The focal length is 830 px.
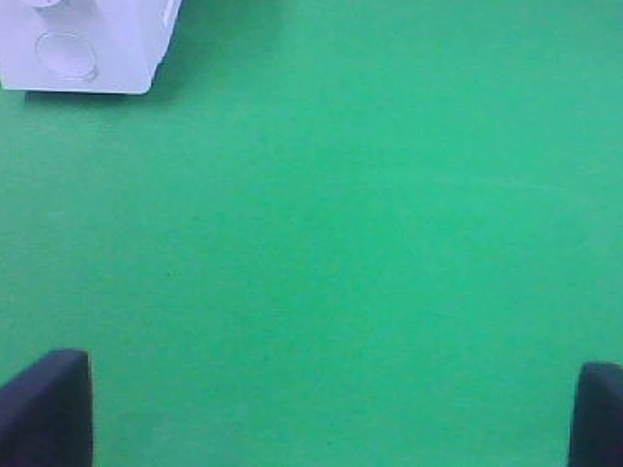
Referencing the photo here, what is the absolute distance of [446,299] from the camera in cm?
42.9

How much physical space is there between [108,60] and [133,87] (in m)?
0.024

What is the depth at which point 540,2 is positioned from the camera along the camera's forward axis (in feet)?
1.974

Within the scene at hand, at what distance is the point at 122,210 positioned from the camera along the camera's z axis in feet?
1.562

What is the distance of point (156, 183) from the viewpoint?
1.605ft

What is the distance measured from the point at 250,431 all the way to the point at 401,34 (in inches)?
12.46

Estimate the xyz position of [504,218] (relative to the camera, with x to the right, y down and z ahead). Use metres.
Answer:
(0.109, -0.008, 0.465)

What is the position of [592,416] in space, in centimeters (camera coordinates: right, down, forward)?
(3.9, 2.5, 11.6)

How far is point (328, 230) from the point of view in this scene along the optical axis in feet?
1.517

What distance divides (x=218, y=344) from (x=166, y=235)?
80 millimetres

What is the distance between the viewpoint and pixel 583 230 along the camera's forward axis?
45.8 centimetres

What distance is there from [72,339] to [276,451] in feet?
0.392

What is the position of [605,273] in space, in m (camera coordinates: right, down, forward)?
(0.156, 0.021, 0.438)

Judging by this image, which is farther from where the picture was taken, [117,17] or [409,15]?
[409,15]

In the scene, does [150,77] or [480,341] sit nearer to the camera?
[480,341]

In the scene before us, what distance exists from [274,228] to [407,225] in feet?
0.244

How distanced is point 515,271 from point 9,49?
321 mm

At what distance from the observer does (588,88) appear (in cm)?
53.7

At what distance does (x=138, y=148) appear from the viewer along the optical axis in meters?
0.509

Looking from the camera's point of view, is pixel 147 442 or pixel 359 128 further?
pixel 359 128

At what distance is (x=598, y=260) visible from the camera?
0.444 m

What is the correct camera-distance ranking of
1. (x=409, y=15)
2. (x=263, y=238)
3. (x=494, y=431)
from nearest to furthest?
(x=494, y=431) < (x=263, y=238) < (x=409, y=15)

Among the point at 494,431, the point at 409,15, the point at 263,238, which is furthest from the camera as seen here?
the point at 409,15
